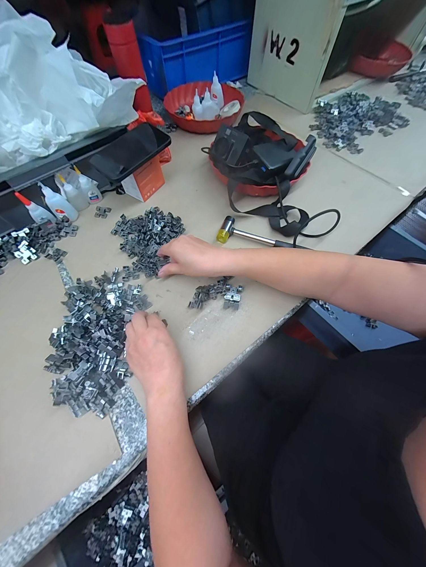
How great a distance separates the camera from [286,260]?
0.33 meters

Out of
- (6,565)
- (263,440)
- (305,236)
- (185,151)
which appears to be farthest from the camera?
(185,151)

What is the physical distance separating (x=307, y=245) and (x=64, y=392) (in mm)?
522

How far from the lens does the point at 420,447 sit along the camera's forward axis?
0.15 meters

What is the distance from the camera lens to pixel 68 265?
0.42m

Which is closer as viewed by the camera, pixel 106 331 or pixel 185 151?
pixel 106 331

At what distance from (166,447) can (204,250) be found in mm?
268

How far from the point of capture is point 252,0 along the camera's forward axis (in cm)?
65.6

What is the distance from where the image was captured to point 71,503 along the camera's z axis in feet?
0.85

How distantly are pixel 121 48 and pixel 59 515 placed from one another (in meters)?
0.86

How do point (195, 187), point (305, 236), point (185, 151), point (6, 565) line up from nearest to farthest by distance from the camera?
point (6, 565) < point (305, 236) < point (195, 187) < point (185, 151)

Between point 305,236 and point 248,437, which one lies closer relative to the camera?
point 248,437

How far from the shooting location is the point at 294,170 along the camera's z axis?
0.48 m

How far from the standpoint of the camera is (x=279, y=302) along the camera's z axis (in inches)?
14.86

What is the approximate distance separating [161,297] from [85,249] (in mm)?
209

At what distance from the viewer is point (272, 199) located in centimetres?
49.8

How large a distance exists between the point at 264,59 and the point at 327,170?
0.52m

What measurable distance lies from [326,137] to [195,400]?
791mm

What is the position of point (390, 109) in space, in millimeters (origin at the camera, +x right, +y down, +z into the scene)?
(593, -582, 682)

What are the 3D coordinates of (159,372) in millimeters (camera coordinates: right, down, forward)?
(-71, 118, 272)

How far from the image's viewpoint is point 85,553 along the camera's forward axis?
0.64m

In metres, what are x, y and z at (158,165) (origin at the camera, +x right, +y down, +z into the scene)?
(-0.131, -0.285, 0.492)

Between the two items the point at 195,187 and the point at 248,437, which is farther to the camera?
the point at 195,187
